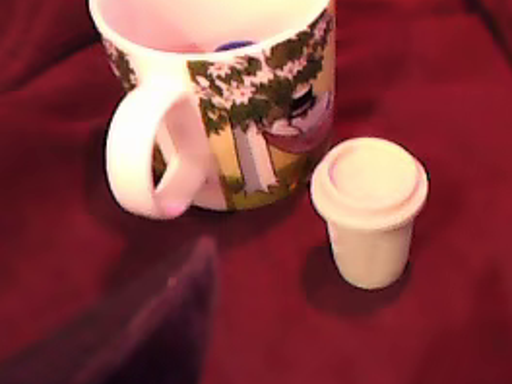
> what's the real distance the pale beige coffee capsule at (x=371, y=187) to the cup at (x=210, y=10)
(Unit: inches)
About 4.4 inches apart.
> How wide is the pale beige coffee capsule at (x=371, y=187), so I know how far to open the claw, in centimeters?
Around 3.3 centimeters across.
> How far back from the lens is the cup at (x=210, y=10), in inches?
Its depth is about 13.5 inches.
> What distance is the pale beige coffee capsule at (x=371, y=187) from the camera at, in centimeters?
Around 27.4 centimeters.
